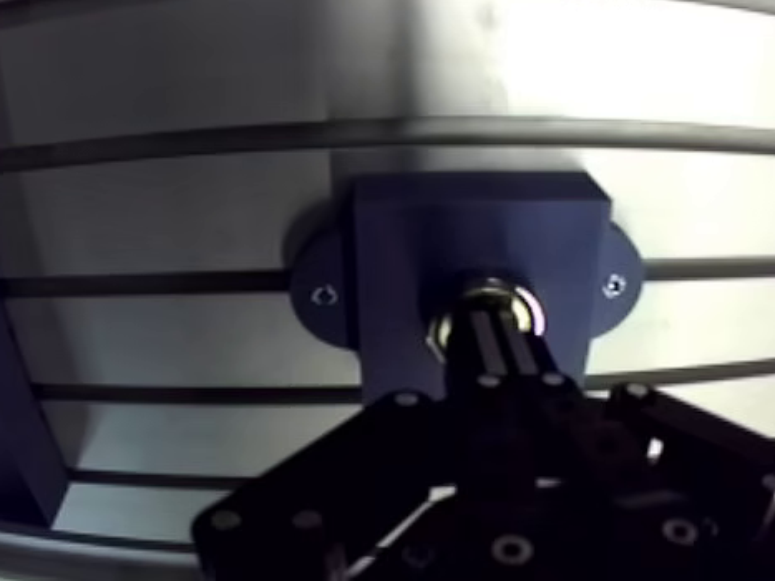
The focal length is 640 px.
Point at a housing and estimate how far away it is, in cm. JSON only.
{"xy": [409, 239], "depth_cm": 18.0}
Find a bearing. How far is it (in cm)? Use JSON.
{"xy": [525, 309], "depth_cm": 18.2}
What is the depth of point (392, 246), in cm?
18.1
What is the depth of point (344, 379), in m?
0.234
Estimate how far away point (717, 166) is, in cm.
19.4
